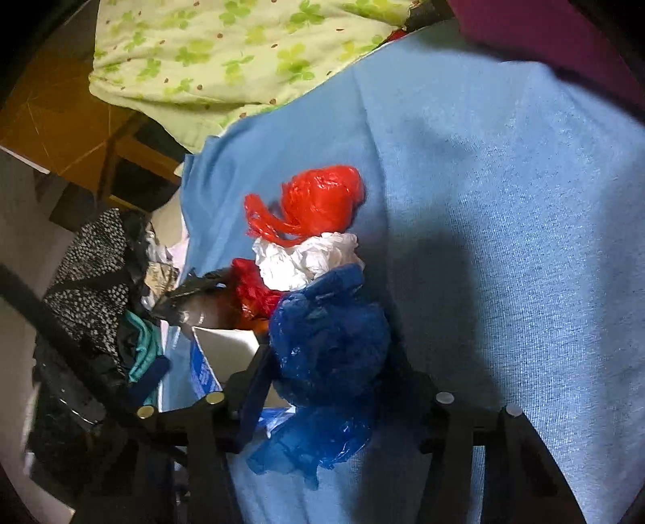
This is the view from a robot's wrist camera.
From the viewpoint of this photo, the point at (322, 258) is 0.14 m away.
The distance from the camera to the point at (393, 228) is 0.15 m.
The image puts the point at (385, 293) at a depth of 0.14 m.
When the point at (168, 245) and the point at (417, 269) are compared by camera distance, the farther is the point at (168, 245).
The range from the camera to the point at (164, 164) is 0.70 m.
The camera depth at the point at (306, 496) is 0.14 m.
